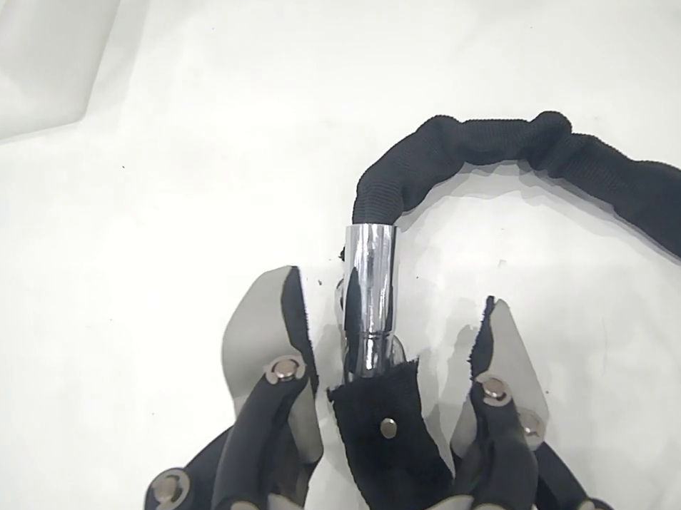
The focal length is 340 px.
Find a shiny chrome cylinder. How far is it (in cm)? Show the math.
Pixel: (367, 256)
Opposite edges: (368, 377), (369, 224)
Span in pixels = sqrt((369 - 368)^2 + (377 - 224)^2) = 153 px
True span: about 5.0 cm
Distance = focal length * true span / span in pixels = 340 * 5.0 / 153 = 11.1 cm
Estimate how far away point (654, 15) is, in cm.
17.4
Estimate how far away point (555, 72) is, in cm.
16.8
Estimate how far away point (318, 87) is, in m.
0.177
